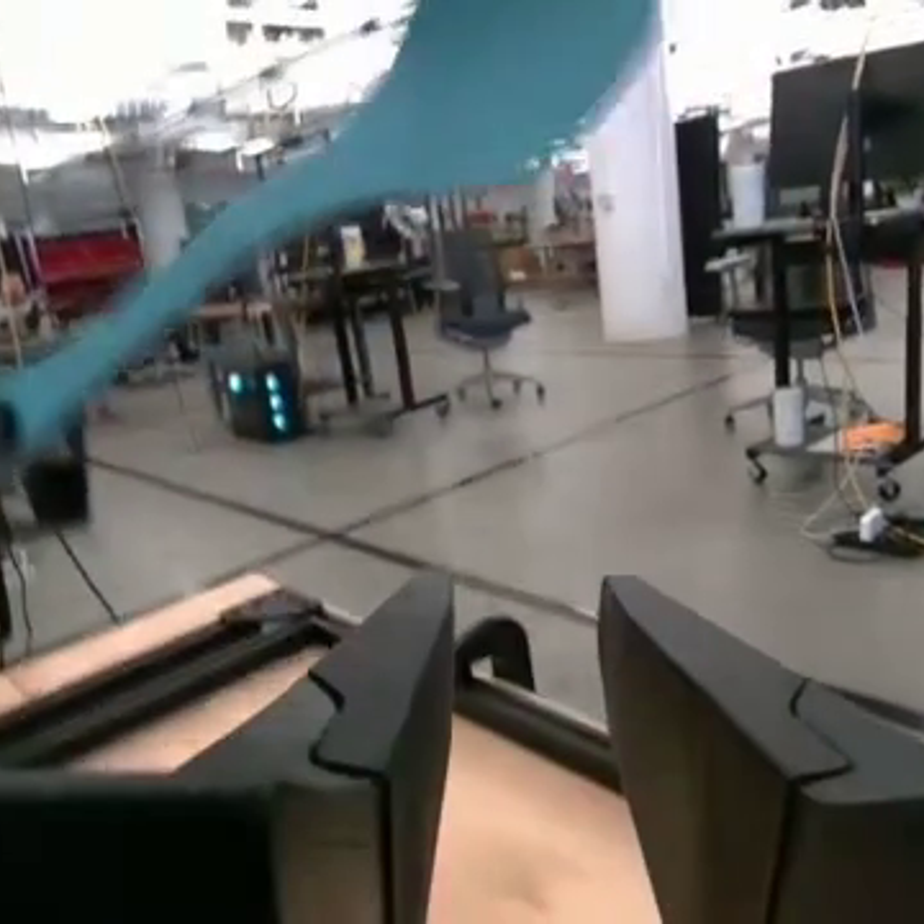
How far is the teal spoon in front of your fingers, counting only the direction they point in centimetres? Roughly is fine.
3 centimeters

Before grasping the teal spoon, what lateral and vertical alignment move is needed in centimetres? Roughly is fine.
Left 0 centimeters, up 7 centimeters

